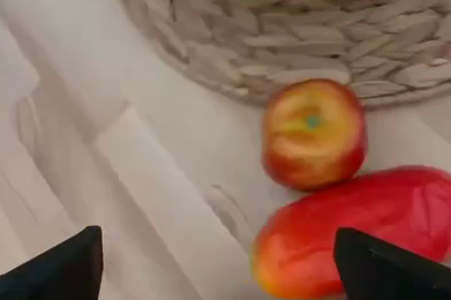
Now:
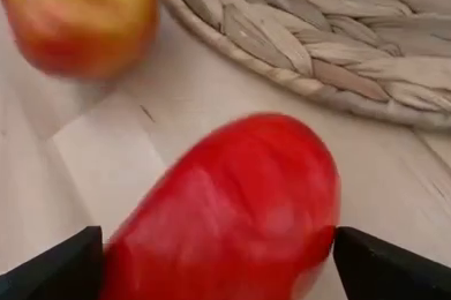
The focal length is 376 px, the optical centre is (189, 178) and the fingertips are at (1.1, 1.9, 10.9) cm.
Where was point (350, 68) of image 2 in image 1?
[264, 79]
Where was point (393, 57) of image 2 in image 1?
[286, 70]
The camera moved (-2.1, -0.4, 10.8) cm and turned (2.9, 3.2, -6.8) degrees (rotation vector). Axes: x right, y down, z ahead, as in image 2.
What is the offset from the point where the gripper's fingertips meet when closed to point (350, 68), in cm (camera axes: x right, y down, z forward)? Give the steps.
In image 1: (264, 79)
Lens distortion: small
Corrected for the turn = (264, 79) rotated by (-2.9, -3.2, 6.8) degrees = (252, 108)
Disparity in x = 252 - 350 = -98 px
Pixels from centre = 252 - 189 = 63 px
Depth = (focal length * move right - pixels from centre * move ahead) / disparity = (376 * (-2.1) - 63 * 10.8) / (-98) = (-789.6 - 680.4) / (-98) = -1470 / (-98) = 15.0 cm
Right of the camera = (x - centre x) * depth / focal length = (350 - 189) * 15.0 / 376 = 6.4 cm
Down from the camera = (y - centre y) * depth / focal length = (68 - 178) * 15.0 / 376 = -4.4 cm
From the fingertips = (right, down, depth) - fingertips = (6.4, -4.4, 15.0) - (1.1, 1.9, 10.9) = (5.3, -6.3, 4.1) cm
Between the fingers? no
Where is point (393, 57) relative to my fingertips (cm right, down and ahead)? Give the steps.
In image 1: (286, 70)
Lens distortion: small
Corrected for the turn = (286, 70) rotated by (-2.9, -3.2, 6.8) degrees = (274, 102)
Disparity in x = 274 - 393 = -119 px
Pixels from centre = 274 - 189 = 85 px
Depth = (focal length * move right - pixels from centre * move ahead) / disparity = (376 * (-2.1) - 85 * 10.8) / (-119) = (-789.6 - 918) / (-119) = -1707.6 / (-119) = 14.3 cm
Right of the camera = (x - centre x) * depth / focal length = (393 - 189) * 14.3 / 376 = 7.8 cm
Down from the camera = (y - centre y) * depth / focal length = (57 - 178) * 14.3 / 376 = -4.6 cm
From the fingertips = (right, down, depth) - fingertips = (7.8, -4.6, 14.3) - (1.1, 1.9, 10.9) = (6.7, -6.5, 3.4) cm
Between the fingers? no
